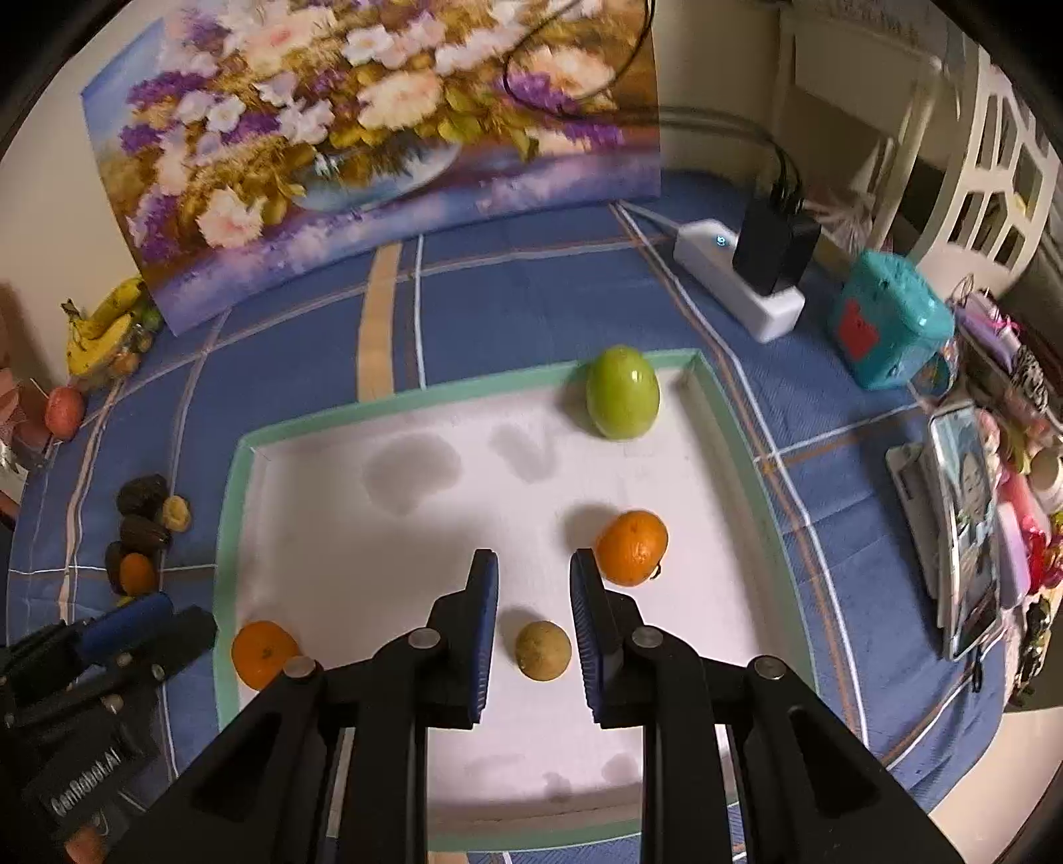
> If the arm swaps the places of the flower painting and the green fruit located at (622, 382), which way does the flower painting travel in the image, left or right?
Right.
> Numbering them 1 and 2 from the right in this photo, which gets number 1, the green fruit located at (622, 382) or the flower painting?
The green fruit.
> If the photo were flipped upside down, which of the green fruit located at (622, 382) or the flower painting would end up nearer the top edge?
The green fruit.
